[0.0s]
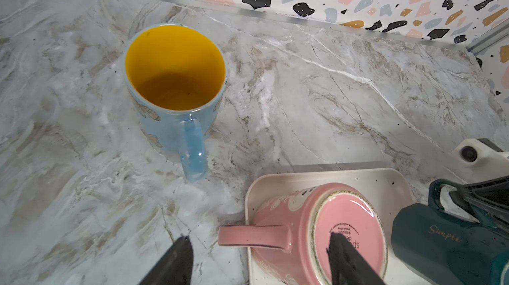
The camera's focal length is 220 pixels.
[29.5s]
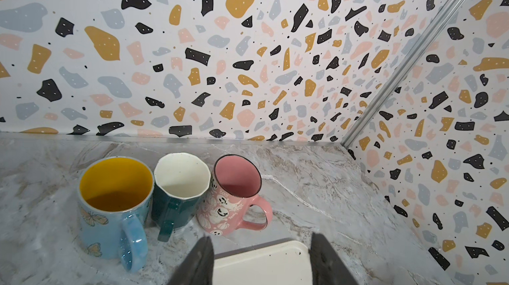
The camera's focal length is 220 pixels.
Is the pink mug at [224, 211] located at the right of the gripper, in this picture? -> No
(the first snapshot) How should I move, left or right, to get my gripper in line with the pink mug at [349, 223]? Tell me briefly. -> Right, judging by the image.
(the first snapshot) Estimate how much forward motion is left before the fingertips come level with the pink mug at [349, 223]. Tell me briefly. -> 0.068 metres or so.
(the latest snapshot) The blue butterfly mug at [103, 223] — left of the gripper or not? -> Yes
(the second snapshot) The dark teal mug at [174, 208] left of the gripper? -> Yes
